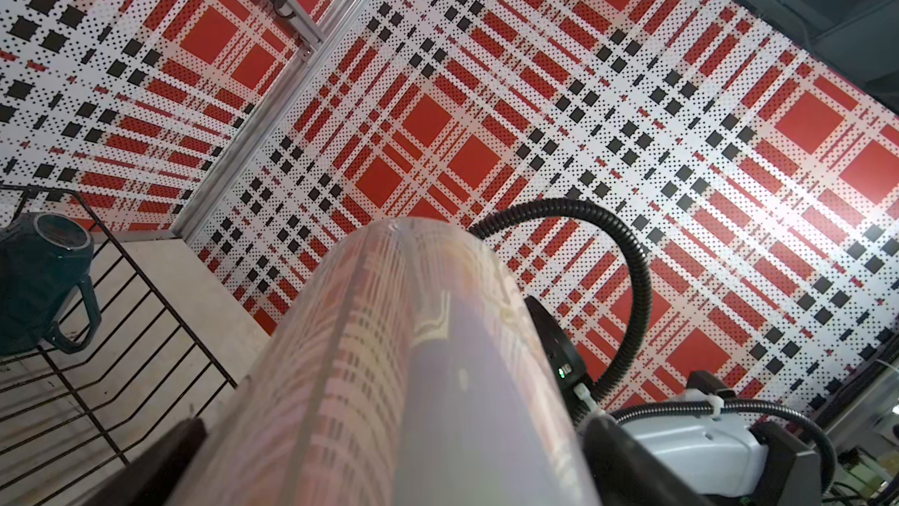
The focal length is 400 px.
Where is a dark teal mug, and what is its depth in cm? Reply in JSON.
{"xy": [13, 287], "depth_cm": 35.2}
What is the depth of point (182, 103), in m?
0.643
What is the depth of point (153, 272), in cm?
64.7
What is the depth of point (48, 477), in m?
0.345
